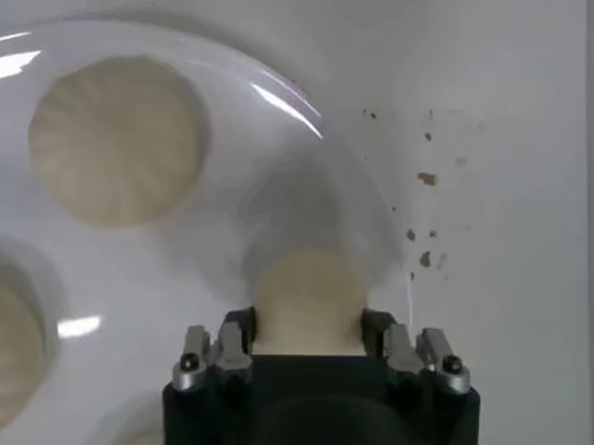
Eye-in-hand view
What depth would a depth sensor at the camera report for the plate near (206,259)? Reply in plain English.
Answer: 0.227 meters, roughly.
What's farther from the viewpoint: the spot at pixel (578,91) or the spot at pixel (353,69)? Reply in plain English.
Answer: The spot at pixel (578,91) lies farther out.
Distance of the spot at pixel (440,195) from the lens? Reply in plain English.
Answer: The depth is 0.277 meters.
How far back from the lens is the spot at pixel (56,154)? Reply in plain English.
Answer: It's roughly 0.194 meters from the lens.
Please identify which of the spot at pixel (367,70) and the spot at pixel (143,121) is nearest the camera. Reply in plain English.
Answer: The spot at pixel (143,121).
